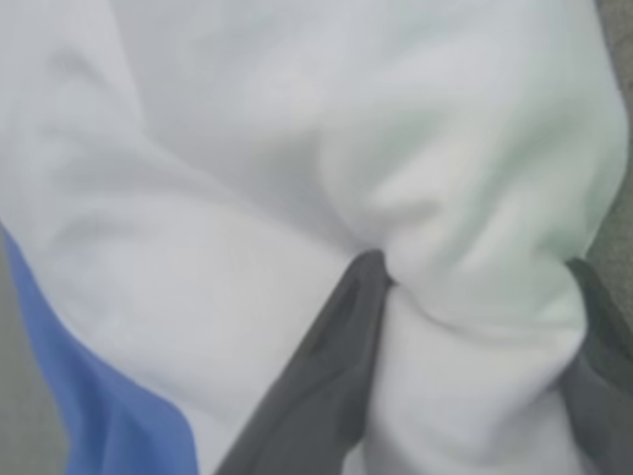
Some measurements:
Operator: Need depth of the spot at pixel (168, 288) from the camera.
Options: 22 cm | 7 cm | 13 cm | 4 cm
Robot: 13 cm
Operator: I'd like the distance from the camera to the spot at pixel (277, 262).
Options: 12 cm | 6 cm
Robot: 12 cm
Operator: What is the distance between the camera and the spot at pixel (626, 238)?
Options: 9 cm | 39 cm | 19 cm | 4 cm
Robot: 9 cm
Operator: Between the spot at pixel (391, 273) and the spot at pixel (517, 37), what's the distance?
Robot: 4 cm
Operator: How much distance separates the camera from the spot at pixel (517, 37)?
Options: 9 cm | 6 cm
Robot: 9 cm
Operator: Camera distance of the spot at pixel (391, 273)?
Options: 10 cm | 7 cm
Robot: 10 cm
Operator: How far does the spot at pixel (500, 172) lie from the point of view of this shot?
Options: 14 cm | 22 cm | 8 cm
Robot: 8 cm
